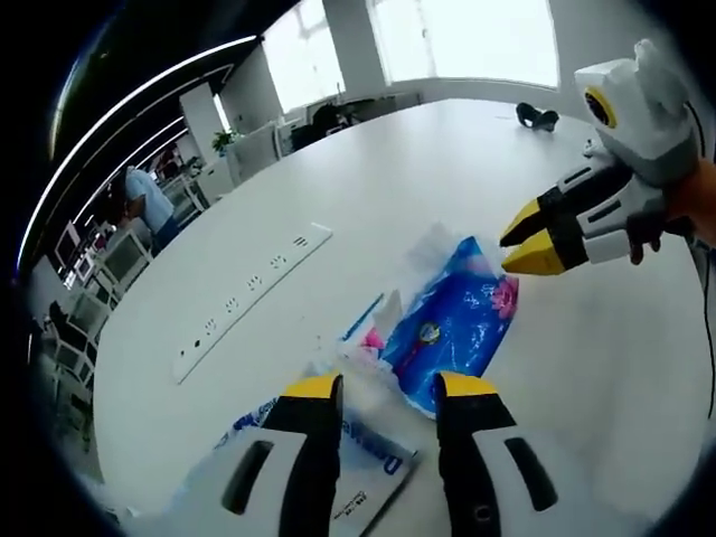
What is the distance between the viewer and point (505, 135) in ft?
1.634

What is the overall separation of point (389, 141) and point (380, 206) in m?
0.366

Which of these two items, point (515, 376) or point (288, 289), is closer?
point (515, 376)

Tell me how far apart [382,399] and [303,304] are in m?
0.126

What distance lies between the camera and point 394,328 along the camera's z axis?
0.454 ft

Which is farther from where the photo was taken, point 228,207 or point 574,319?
point 228,207

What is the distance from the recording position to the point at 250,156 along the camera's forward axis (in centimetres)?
124.5

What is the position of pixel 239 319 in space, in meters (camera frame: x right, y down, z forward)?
(-0.164, 0.051, 0.237)

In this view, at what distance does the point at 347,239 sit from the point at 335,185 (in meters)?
0.191

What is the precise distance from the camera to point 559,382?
4.94 inches

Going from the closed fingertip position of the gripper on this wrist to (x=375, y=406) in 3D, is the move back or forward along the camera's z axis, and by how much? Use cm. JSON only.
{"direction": "forward", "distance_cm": 2.7}

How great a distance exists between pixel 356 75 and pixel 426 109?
1802mm

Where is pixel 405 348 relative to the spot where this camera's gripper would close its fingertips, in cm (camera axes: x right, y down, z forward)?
(1.8, -0.6, 1.6)

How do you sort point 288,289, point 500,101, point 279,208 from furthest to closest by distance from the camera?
point 500,101
point 279,208
point 288,289

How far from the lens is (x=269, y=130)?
126.1 centimetres

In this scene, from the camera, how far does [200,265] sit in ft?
1.156

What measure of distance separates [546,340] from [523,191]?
0.243 meters

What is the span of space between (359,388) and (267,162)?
5.644 ft

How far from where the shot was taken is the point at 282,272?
276 millimetres

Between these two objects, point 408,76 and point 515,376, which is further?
point 408,76

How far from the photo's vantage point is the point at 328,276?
25.2cm

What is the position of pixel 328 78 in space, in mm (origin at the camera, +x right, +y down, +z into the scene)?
(-689, -2583, 2254)

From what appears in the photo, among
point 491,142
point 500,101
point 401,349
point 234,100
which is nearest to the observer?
point 401,349

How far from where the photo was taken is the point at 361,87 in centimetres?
203.6

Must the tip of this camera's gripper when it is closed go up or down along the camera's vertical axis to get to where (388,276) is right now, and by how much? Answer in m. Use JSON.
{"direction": "up", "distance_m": 0.049}

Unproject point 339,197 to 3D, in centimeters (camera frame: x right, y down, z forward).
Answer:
(-7.0, -13.2, 38.1)

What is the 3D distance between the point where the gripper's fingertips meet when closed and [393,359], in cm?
1.2
